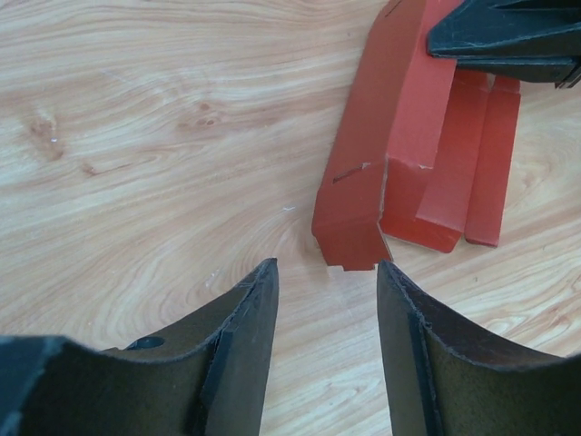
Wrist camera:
Prompt: Quick one: depth of point (x=90, y=30)? [cm] Roughly is fine.
Response: ~26 cm

Prompt: Length of the straight line joining point (x=21, y=348) and point (x=368, y=136)? [cm] Roughly is fine.
Response: ~19 cm

Prompt: How far away does point (x=334, y=182) sit from the point where this was shot? [cm] Roughly is fine.
Response: ~22 cm

Prompt: Looking at this photo, what's the depth of point (x=204, y=141)? [cm] Roughly is fine.
Response: ~25 cm

Prompt: Between point (x=21, y=348) and point (x=368, y=136), which is at greater depth?
Response: point (x=368, y=136)

Prompt: Based on this photo, what's the distance between point (x=536, y=238) and point (x=204, y=141)? [cm] Roughly is fine.
Response: ~25 cm

